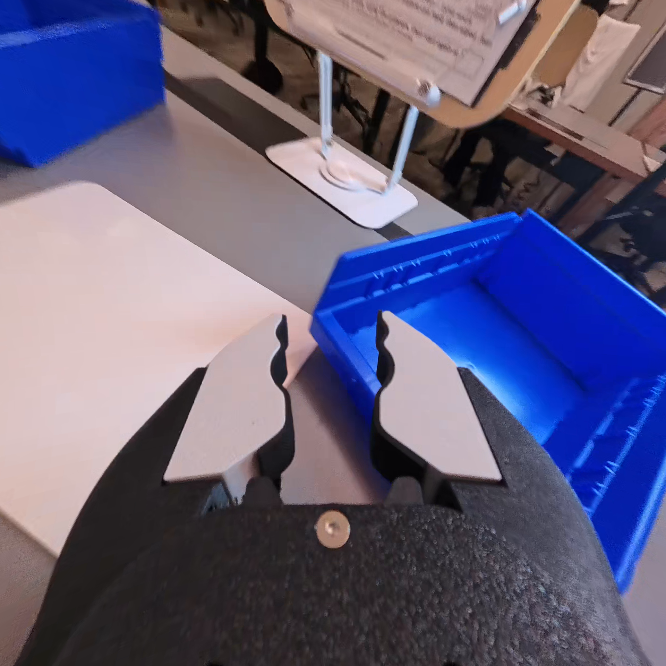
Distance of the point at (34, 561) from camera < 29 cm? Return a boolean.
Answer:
true
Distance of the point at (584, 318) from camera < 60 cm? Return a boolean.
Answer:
true
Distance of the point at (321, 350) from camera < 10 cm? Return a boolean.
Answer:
false
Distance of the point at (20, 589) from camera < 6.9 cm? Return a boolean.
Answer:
false
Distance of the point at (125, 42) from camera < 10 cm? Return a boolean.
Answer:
false
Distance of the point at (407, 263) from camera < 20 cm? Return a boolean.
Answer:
false
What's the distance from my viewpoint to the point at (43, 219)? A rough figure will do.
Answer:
27 cm
